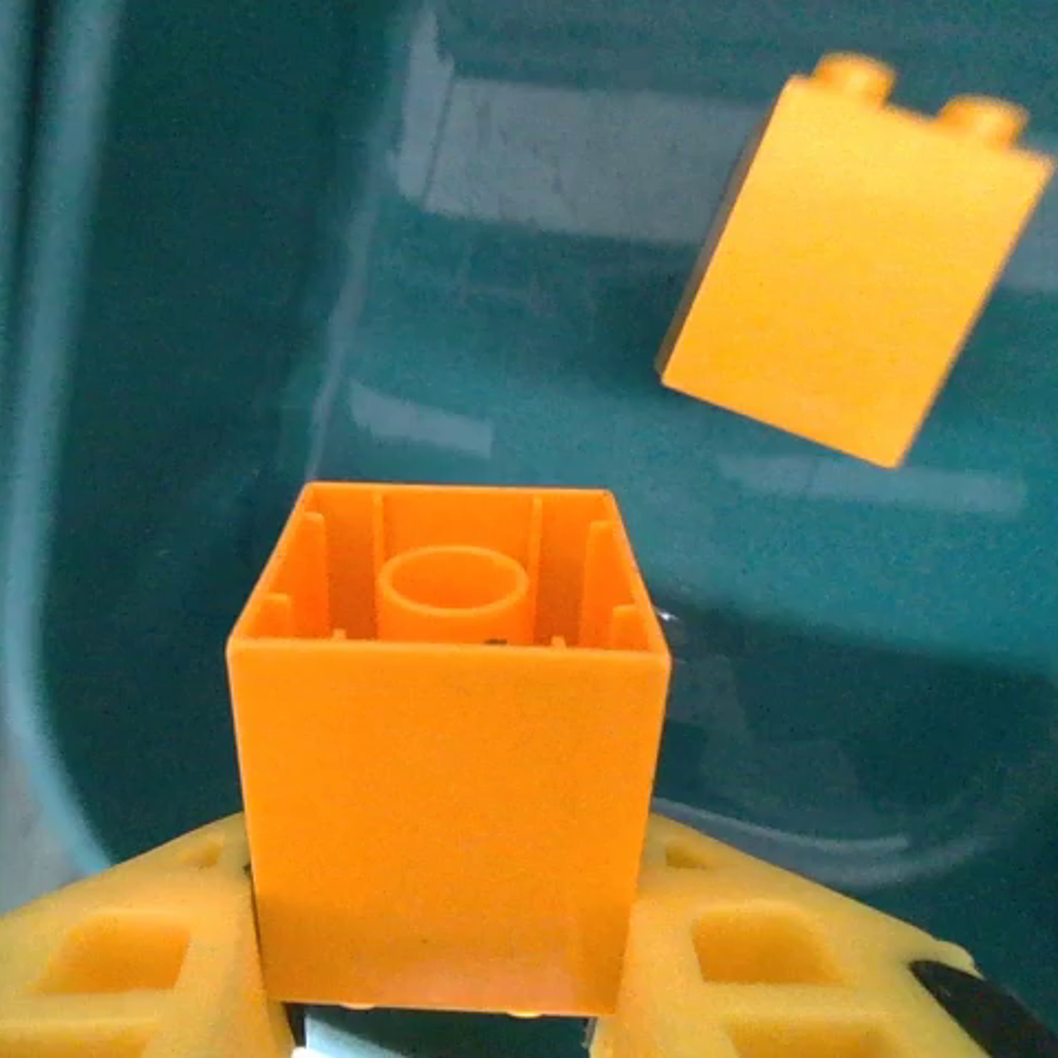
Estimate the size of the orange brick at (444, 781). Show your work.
Physical size ≈ 4.6 cm
Endpoints: (438, 1007), (453, 487)
Size in the image = sqrt((453 - 438)^2 + (1007 - 487)^2) = 520 px
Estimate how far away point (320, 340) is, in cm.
15.0
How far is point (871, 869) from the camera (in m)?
0.148
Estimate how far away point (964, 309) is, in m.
0.103
